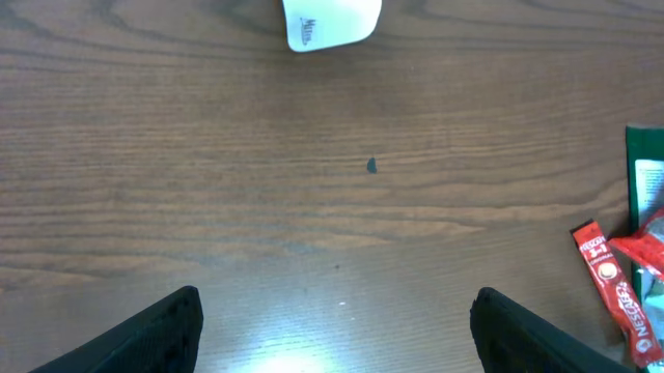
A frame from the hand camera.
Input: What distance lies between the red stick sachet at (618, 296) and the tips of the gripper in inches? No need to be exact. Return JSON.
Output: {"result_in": 16}
